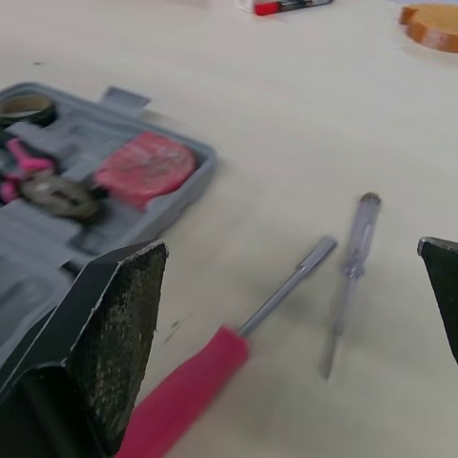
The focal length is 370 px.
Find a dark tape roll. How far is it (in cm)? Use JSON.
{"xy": [24, 107], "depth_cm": 28.9}
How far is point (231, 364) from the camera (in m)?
0.173
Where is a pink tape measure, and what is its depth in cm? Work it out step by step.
Position in the image: (147, 165)
Opposite edges: (111, 194), (182, 144)
Apparent size = sqrt((182 - 111)^2 + (194 - 144)^2) = 87 px
Actual size ≈ 5.9 cm
Distance from the camera = focal length * actual size / apparent size = 370 * 5.9 / 87 = 25.1 cm
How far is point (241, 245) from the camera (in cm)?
23.0
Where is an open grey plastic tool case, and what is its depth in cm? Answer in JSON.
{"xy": [173, 203], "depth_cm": 22.6}
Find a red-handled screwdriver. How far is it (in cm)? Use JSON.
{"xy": [201, 375], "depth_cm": 16.5}
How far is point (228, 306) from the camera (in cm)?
20.1
